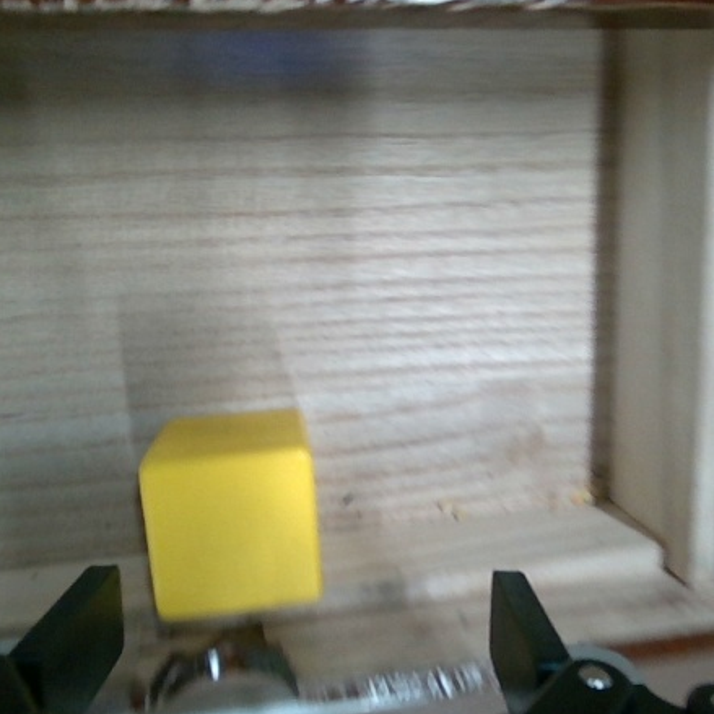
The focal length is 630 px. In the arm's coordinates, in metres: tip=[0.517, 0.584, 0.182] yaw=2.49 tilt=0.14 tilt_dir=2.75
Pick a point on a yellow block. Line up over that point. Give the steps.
Yellow block: at (228, 496)
Spot straight below the gripper: (308, 564)
Offset right in the picture ~ -0.021 m
Offset up in the picture ~ 0.021 m
Picture right, in the arm's axes = (cos(yaw), sin(yaw)) = (cos(2.49), sin(2.49)) = (-0.795, 0.606)
Picture up, in the arm's axes = (-sin(yaw), cos(yaw)) = (-0.606, -0.795)
Move = offset right * picture right + offset up * picture up = -0.021 * (-0.795, 0.606) + 0.021 * (-0.606, -0.795) = (0.004, -0.029) m
Target = tip + move = (0.517, 0.584) + (0.004, -0.029) = (0.521, 0.555) m
Distance to move = sqrt(0.004**2 + (-0.029)**2) = 0.029 m
Lined up to begin with (within 0.02 m)? 0.029 >= 0.02, so no
